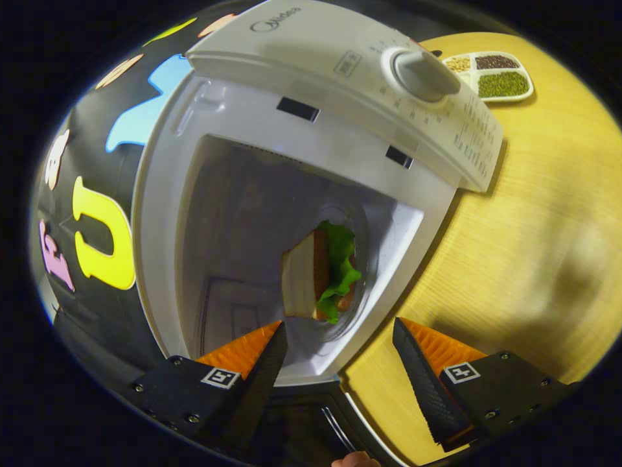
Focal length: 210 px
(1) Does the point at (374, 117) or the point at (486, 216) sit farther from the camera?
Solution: point at (486, 216)
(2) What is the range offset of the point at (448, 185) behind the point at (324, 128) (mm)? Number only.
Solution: 46
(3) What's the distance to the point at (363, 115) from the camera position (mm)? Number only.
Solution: 91
